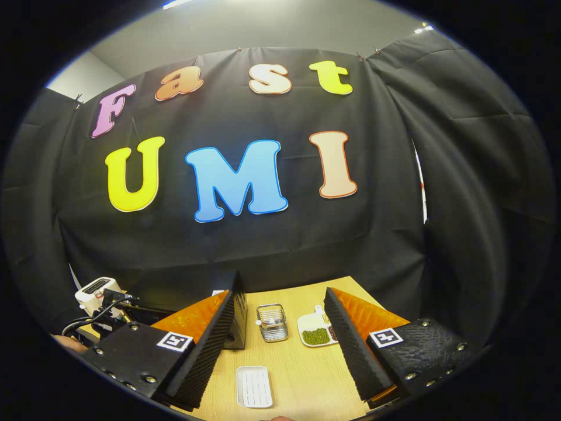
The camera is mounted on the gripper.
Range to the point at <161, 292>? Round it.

approx. 38 centimetres

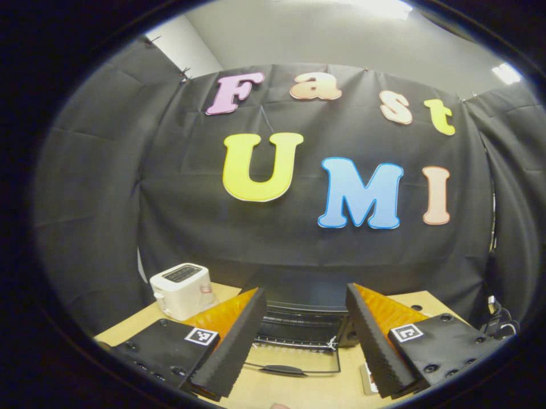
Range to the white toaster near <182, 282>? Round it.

approx. 47 centimetres

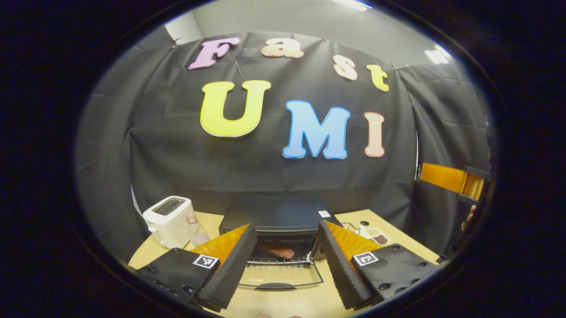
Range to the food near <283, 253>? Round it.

approx. 35 centimetres

